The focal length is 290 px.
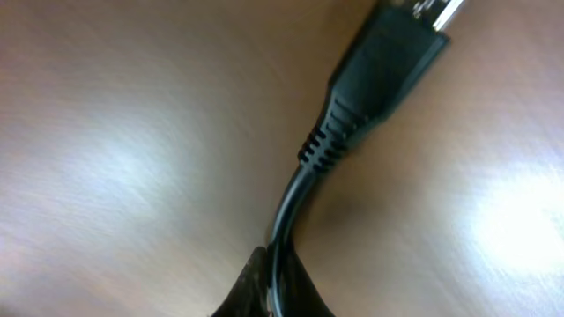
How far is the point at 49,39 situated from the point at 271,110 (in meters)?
0.074

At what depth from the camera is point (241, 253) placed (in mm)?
104

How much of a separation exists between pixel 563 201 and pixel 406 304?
5.2cm

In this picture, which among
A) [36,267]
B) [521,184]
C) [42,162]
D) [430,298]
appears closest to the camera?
[521,184]

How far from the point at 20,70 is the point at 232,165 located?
0.080 m

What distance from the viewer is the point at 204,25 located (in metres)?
0.073

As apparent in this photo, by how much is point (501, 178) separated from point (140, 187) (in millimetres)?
110

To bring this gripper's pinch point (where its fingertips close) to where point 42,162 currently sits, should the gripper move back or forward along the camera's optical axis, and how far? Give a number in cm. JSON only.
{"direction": "forward", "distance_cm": 1.8}

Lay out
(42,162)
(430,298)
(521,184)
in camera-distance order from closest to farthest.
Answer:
(521,184) → (430,298) → (42,162)

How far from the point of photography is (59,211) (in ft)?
0.405

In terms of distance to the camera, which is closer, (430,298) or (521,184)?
(521,184)

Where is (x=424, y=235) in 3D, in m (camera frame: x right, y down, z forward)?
(0.041, 0.022, 0.081)

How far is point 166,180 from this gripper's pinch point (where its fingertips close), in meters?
0.047

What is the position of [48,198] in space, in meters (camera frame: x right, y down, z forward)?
(-0.099, 0.018, 0.122)

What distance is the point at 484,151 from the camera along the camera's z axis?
6.8cm

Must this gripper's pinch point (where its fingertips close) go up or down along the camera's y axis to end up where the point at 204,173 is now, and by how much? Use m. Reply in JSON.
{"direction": "up", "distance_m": 0.030}

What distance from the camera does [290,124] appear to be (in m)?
0.078

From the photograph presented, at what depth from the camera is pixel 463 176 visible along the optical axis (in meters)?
0.071

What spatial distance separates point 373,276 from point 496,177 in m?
0.046

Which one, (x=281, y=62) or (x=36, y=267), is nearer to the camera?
(x=281, y=62)

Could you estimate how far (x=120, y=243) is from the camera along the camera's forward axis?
4.75 inches

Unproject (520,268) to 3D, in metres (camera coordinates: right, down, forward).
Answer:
(0.066, 0.030, 0.077)

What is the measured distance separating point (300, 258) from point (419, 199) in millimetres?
42

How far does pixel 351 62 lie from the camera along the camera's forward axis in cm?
6.6

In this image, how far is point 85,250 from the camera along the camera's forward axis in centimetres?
13.0

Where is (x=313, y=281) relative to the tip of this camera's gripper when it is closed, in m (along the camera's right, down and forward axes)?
(0.012, 0.008, 0.004)
